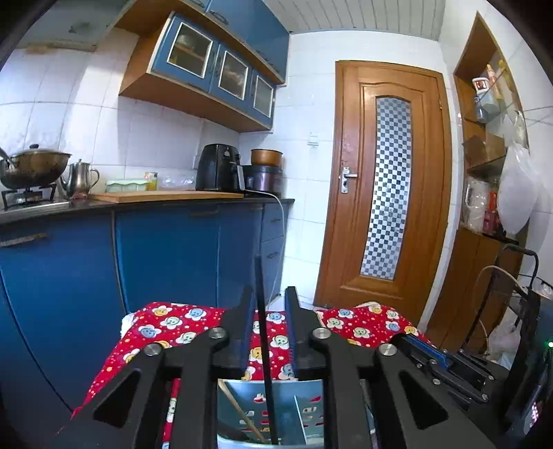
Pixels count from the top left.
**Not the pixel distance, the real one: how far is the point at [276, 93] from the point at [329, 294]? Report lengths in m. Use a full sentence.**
Going straight from the point at [276, 93] to the point at [329, 294] covers 1.649m.

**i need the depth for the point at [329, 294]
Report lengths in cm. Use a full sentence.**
The point at [329, 294] has a depth from the camera of 151.4cm.

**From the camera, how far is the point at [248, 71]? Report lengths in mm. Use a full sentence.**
Relative to the camera, the point at [248, 71] sits at a depth of 1091mm.

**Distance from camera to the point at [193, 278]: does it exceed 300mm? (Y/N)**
Y

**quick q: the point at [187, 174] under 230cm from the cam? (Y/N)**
Y

